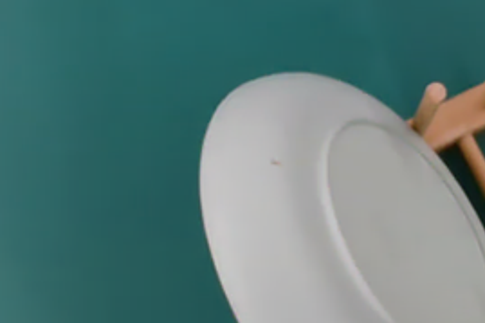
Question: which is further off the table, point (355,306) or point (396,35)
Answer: Of point (355,306) and point (396,35), point (355,306) is higher.

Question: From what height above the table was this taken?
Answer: The camera is 46.6 centimeters above the table.

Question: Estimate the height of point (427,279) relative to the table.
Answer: Measured up from the table, point (427,279) is at 11.2 centimeters.

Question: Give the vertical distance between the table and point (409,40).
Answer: Point (409,40) is 0.0 centimeters above the table.

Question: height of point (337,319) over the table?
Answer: Relative to the table, the height of point (337,319) is 16.1 centimeters.

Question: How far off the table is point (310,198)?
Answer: Measured up from the table, point (310,198) is at 15.1 centimeters.

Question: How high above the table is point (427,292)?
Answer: Measured up from the table, point (427,292) is at 11.7 centimeters.

